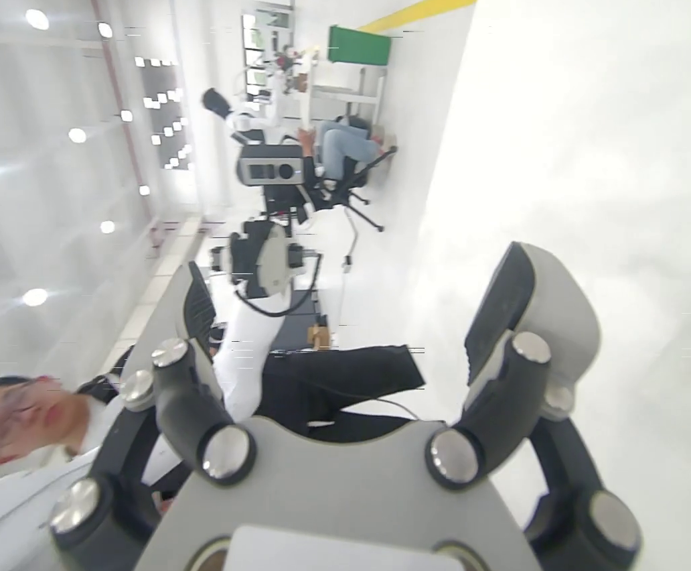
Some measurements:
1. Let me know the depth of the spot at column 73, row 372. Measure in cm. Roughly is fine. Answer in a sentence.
The camera sees the spot at column 73, row 372 at a depth of 439 cm.
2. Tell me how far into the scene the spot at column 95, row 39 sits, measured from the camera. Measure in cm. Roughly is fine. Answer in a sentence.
In camera coordinates, the spot at column 95, row 39 has a depth of 426 cm.
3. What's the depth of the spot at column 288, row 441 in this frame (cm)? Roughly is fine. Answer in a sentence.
In this image, the depth of the spot at column 288, row 441 is roughly 7 cm.
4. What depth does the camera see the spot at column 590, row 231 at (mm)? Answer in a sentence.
The estimated depth of the spot at column 590, row 231 from the camera is 223 mm.
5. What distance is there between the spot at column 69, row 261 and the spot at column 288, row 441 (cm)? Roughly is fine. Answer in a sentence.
A straight line from the spot at column 69, row 261 to the spot at column 288, row 441 would be 559 cm long.
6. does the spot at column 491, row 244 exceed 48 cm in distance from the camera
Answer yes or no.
No
